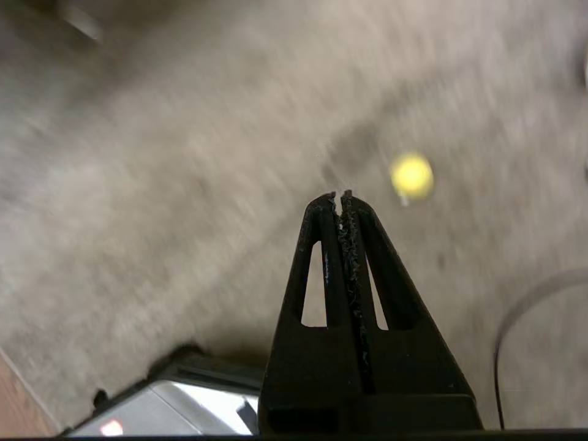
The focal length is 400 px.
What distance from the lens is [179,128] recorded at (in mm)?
728

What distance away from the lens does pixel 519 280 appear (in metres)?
0.635

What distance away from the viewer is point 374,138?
2.177 feet

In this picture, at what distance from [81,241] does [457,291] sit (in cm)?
71.0

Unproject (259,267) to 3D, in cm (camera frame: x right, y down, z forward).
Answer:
(-6.2, 8.4, 72.6)

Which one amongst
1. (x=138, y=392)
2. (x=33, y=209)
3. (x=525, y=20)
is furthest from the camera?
(x=33, y=209)

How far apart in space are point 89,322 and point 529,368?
818 millimetres

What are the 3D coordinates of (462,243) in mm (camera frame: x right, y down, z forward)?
(279, 37, 650)

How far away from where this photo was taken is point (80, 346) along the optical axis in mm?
817

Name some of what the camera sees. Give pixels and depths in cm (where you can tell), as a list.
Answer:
- tennis ball (411, 176): 60.4 cm
- cable (519, 312)

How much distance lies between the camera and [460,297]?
65.7cm

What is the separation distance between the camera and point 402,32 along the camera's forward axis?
25.04 inches

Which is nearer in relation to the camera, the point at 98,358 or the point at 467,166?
the point at 467,166

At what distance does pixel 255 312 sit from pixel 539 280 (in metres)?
0.484

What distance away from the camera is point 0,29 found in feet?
2.531

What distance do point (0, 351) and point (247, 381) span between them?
0.662m

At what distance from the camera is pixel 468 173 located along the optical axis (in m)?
0.641

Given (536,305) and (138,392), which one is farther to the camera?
(536,305)
